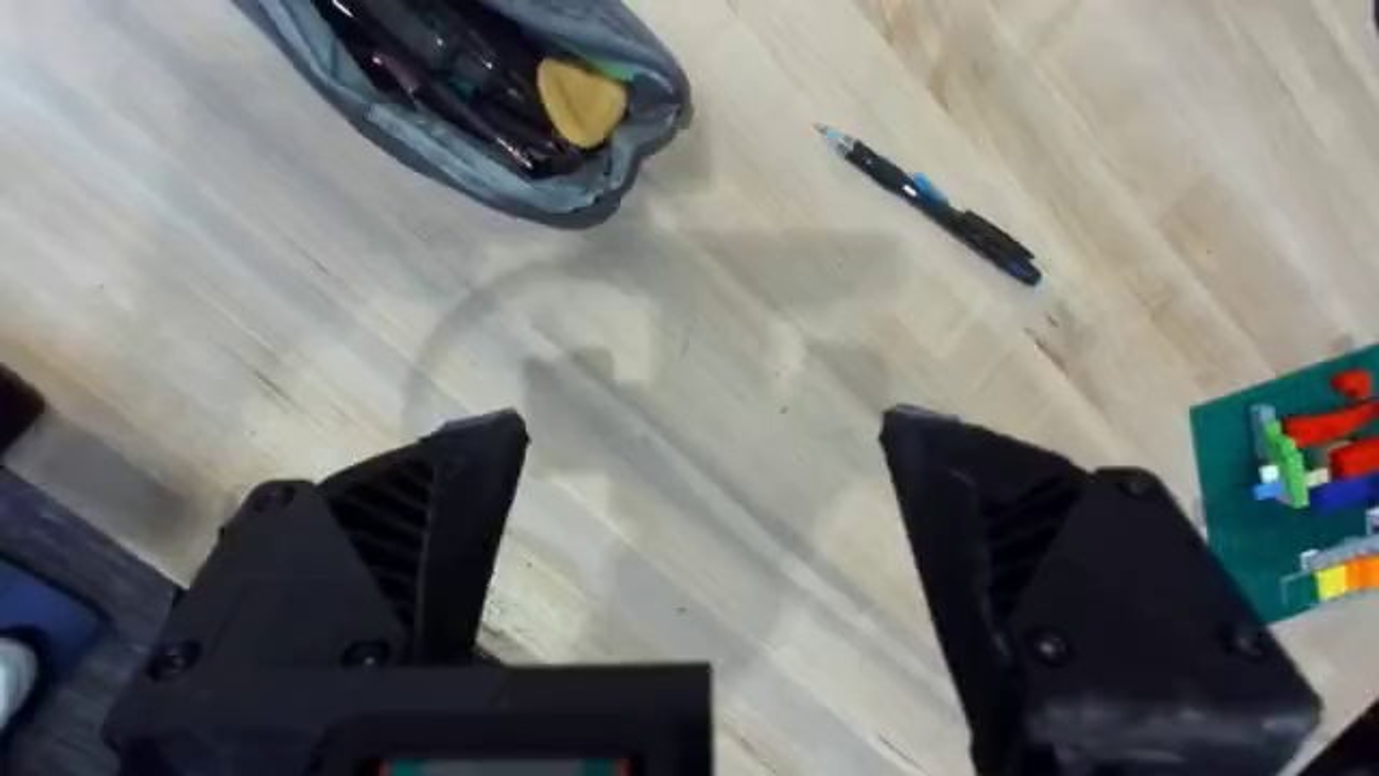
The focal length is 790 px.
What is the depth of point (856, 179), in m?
0.407
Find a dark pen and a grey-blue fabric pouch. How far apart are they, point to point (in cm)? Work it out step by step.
Dark pen: at (964, 225), depth: about 41.4 cm
Grey-blue fabric pouch: at (572, 201), depth: about 33.3 cm
Difference across the image: about 19.3 cm
Depth difference = 41.4 - 33.3 = 8.1 cm
Distance = sqrt(difference across the image^2 + depth difference^2) = sqrt(19.3^2 + 8.1^2) = 20.9 cm
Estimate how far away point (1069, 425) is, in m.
0.454
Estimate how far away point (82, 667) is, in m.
1.238
